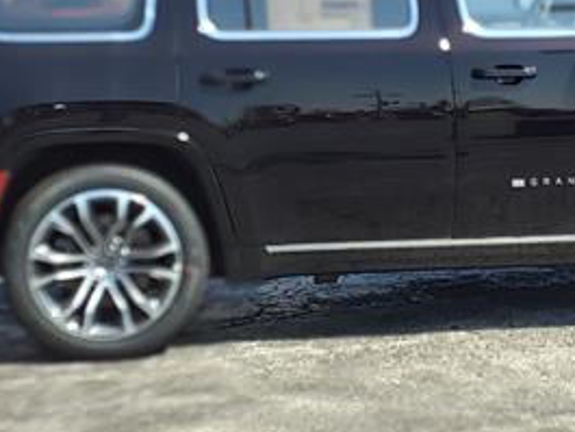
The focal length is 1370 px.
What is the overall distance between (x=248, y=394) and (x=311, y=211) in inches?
32.4

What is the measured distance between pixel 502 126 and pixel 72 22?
1779 mm

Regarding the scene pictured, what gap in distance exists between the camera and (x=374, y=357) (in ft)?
18.1

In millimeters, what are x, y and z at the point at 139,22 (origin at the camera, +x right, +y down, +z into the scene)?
(-591, -777, 5522)

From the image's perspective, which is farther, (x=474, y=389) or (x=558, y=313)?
(x=558, y=313)

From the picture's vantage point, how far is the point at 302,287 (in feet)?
22.7

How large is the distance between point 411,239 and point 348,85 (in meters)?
0.68

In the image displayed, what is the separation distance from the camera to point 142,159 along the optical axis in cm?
563

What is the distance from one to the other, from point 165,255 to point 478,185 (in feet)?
4.22

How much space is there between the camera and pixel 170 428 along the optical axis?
4768mm

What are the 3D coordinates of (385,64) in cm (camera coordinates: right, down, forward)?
(39, -61, 544)

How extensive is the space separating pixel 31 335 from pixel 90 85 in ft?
3.42

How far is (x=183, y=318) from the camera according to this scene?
220 inches

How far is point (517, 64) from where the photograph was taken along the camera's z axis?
17.8ft

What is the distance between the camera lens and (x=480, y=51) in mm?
5452

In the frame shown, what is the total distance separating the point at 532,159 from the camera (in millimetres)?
5469

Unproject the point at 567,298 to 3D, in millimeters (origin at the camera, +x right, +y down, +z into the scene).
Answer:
(1304, 386, 6324)

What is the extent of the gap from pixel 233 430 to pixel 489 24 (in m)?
1.98

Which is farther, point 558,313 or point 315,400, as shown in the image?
point 558,313

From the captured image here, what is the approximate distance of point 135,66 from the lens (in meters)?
5.47
